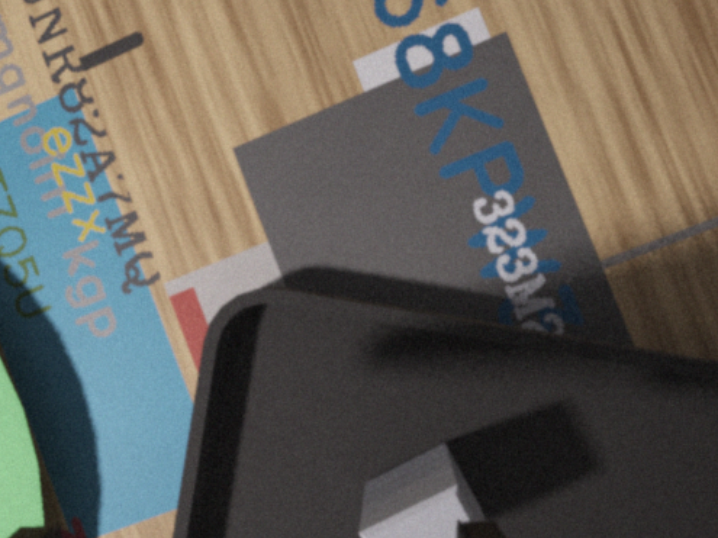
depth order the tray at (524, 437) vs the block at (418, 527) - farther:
the tray
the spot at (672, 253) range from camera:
17.2 centimeters
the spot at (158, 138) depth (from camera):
18.2 centimeters
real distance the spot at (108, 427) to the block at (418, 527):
10.9 centimeters
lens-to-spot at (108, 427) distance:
18.3 centimeters
